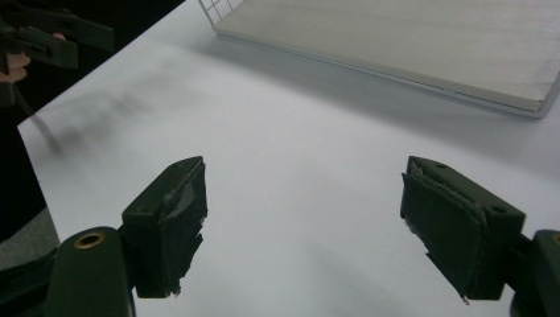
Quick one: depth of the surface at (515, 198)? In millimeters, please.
170 millimeters
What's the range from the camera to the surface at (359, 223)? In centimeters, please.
19.4 centimeters
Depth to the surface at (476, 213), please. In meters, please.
0.068 meters
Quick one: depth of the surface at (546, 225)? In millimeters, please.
158 millimeters
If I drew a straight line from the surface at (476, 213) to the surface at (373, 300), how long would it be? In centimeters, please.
12.0 centimeters
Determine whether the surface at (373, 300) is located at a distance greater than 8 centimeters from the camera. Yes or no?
yes
